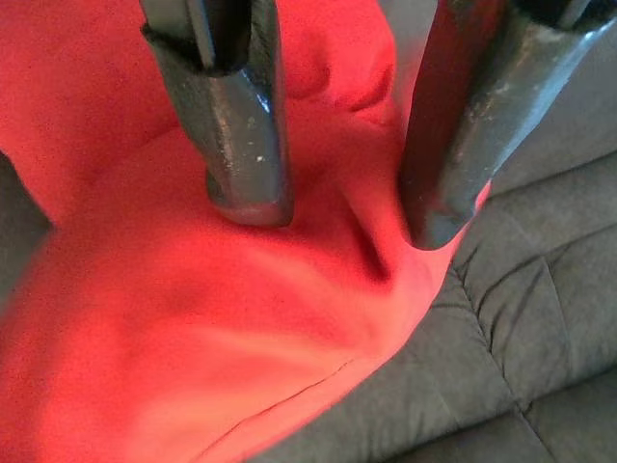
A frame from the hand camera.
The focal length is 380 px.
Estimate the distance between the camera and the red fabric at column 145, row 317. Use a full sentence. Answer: The camera is separated from the red fabric at column 145, row 317 by 9.4 cm.
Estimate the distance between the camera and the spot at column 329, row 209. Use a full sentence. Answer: The camera is separated from the spot at column 329, row 209 by 9.3 cm.
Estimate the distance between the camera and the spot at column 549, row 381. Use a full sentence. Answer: The camera is separated from the spot at column 549, row 381 by 57.2 cm.
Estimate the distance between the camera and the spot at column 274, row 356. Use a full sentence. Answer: The camera is separated from the spot at column 274, row 356 by 9.3 cm.
